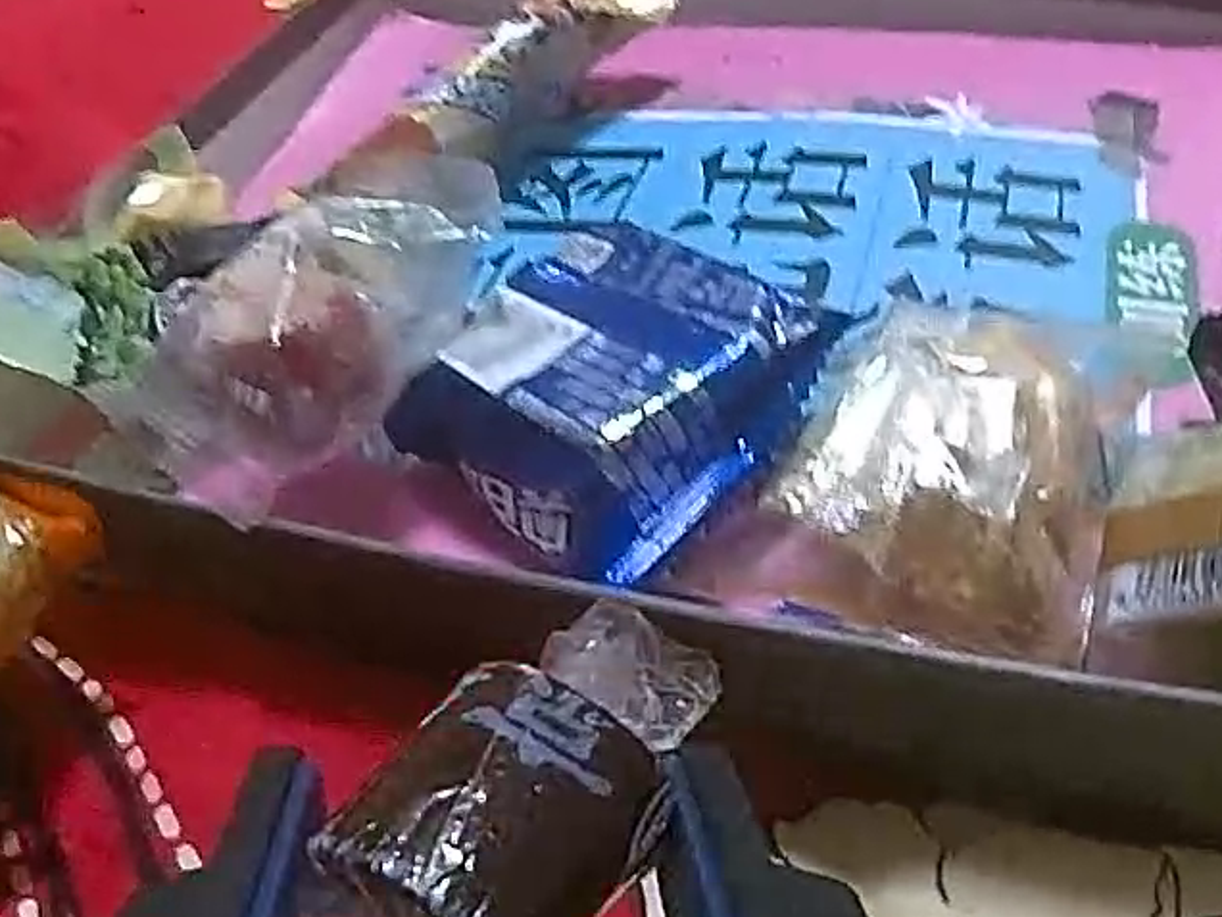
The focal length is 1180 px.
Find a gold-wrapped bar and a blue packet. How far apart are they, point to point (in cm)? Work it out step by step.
Gold-wrapped bar: pixel (527, 52), depth ≈ 27.7 cm
Blue packet: pixel (623, 398), depth ≈ 18.1 cm
Difference across the image ≈ 9.2 cm
Depth difference = 27.7 - 18.1 = 9.6 cm
Straight-line distance = √(difference across the image² + depth difference²) = √(9.2² + 9.6²) = 13.3 cm
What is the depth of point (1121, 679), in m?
0.131
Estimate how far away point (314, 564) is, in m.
0.177
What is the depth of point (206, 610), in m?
0.207
